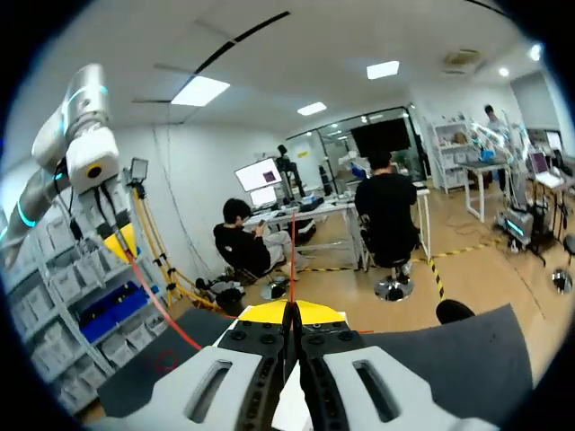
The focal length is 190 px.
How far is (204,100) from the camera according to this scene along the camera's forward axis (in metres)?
2.089

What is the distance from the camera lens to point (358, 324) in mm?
1236

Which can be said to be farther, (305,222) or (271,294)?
(305,222)

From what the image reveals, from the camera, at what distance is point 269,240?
1924mm

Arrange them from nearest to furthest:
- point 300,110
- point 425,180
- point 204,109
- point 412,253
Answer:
point 412,253, point 204,109, point 300,110, point 425,180

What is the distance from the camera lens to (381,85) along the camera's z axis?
3.015 m

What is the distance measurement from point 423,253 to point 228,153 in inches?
145.12

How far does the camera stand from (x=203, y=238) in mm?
2670

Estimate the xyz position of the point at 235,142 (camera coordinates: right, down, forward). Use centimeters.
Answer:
(-123.1, -168.5, 375.4)

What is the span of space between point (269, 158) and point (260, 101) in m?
1.512

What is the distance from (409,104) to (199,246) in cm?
606.0

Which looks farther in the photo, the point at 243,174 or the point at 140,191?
the point at 243,174

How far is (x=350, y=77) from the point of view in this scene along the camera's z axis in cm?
259.4

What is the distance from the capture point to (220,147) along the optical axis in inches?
130.77

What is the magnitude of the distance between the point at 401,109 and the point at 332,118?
87.68 inches

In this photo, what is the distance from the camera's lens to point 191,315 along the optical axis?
65.4 cm

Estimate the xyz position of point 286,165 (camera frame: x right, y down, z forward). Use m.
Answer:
(-0.111, -0.952, 3.243)

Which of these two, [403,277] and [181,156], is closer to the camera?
[403,277]

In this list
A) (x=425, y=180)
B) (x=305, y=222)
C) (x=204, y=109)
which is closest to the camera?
(x=204, y=109)

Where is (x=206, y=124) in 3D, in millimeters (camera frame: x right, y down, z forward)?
(-1650, -1827, 3027)

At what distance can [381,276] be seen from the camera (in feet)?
5.598

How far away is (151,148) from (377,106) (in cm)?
580.6

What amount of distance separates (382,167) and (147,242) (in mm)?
2349
